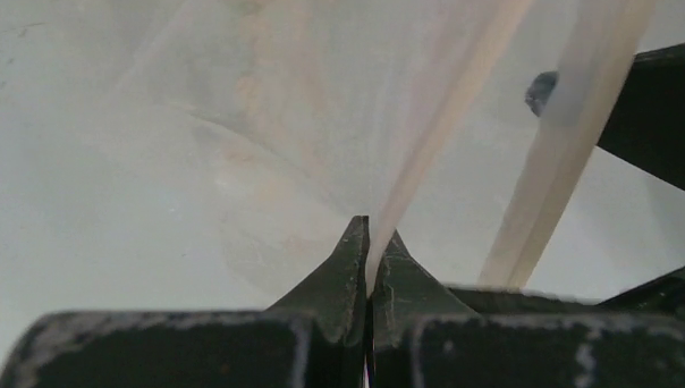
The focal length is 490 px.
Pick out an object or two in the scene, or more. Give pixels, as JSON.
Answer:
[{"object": "zipper strip", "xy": [585, 87]}]

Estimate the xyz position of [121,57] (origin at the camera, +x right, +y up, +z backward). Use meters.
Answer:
(-0.144, 0.090, -0.326)

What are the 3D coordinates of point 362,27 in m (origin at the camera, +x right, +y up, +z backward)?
(0.015, 0.122, -0.351)

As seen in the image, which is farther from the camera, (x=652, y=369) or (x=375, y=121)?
(x=375, y=121)

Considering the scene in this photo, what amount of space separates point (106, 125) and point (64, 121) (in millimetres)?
25

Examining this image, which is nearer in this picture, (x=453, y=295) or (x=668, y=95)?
(x=453, y=295)

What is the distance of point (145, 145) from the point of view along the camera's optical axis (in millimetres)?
330

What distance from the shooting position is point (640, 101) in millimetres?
141

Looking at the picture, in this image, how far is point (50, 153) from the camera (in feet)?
1.053

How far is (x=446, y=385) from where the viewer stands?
0.105 feet

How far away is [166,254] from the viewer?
33.5cm

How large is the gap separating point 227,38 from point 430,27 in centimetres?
14.6

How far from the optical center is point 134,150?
0.329m

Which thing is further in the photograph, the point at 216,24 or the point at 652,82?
the point at 216,24

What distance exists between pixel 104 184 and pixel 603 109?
0.297 meters

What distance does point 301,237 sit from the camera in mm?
351

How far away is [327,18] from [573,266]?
10.87 inches

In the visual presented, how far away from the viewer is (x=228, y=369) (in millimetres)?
33
